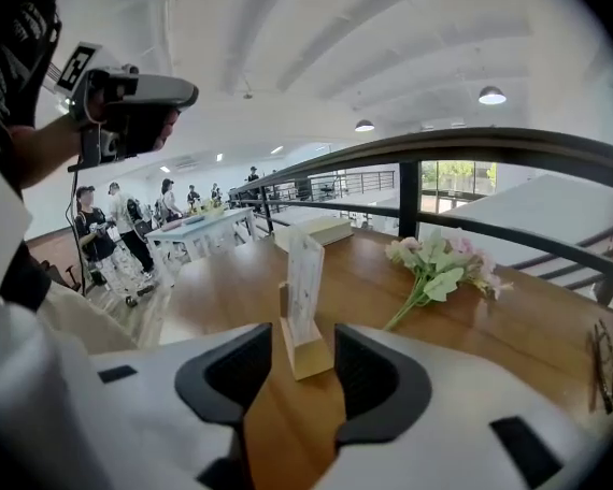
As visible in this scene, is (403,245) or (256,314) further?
(403,245)

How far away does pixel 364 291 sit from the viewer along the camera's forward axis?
257mm

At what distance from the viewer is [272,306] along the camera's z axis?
0.26m

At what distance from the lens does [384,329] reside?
0.564ft

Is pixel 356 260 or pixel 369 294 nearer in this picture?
pixel 369 294

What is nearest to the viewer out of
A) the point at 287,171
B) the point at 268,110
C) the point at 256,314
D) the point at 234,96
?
the point at 256,314

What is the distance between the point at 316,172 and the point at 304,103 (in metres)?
4.93

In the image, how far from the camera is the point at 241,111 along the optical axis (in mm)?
3301

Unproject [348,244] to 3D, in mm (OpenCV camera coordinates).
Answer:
(118, -1, 446)

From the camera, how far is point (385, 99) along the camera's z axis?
3.55 m

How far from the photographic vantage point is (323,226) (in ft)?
1.57

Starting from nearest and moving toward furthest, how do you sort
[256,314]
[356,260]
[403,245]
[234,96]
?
1. [256,314]
2. [403,245]
3. [356,260]
4. [234,96]

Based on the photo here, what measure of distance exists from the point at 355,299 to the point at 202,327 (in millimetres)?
252

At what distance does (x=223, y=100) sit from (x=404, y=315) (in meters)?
5.12

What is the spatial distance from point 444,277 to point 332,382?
19.7 centimetres

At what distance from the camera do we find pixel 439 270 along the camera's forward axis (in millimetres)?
207

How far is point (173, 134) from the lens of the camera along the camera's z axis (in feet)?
9.04

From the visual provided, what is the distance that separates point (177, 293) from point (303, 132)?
5.29 meters

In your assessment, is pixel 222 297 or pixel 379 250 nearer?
pixel 222 297

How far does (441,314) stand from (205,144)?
485.0cm

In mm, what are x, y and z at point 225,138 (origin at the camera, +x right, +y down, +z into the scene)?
(-2071, -2745, 3442)

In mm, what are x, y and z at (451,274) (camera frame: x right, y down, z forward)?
(203, 42, 184)

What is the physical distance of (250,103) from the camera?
3.30 metres
